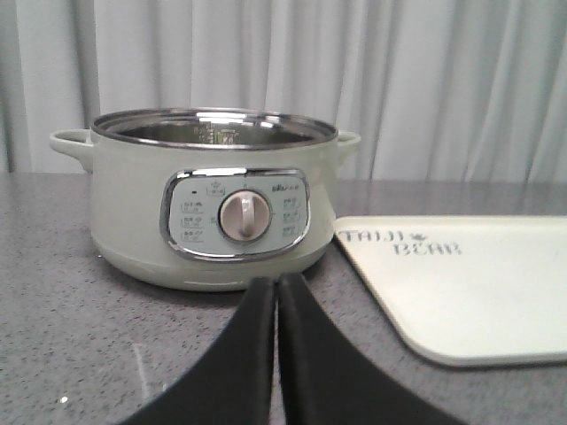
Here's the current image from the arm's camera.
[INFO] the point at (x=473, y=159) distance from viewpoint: 32.4 inches
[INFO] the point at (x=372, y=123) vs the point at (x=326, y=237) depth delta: 14.7 inches
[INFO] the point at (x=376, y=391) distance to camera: 2.6 inches
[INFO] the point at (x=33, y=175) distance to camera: 28.0 inches
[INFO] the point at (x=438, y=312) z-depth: 14.5 inches
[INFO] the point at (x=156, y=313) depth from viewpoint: 14.1 inches
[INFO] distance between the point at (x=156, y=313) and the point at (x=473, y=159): 26.7 inches
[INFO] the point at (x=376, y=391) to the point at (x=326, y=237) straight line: 13.8 inches
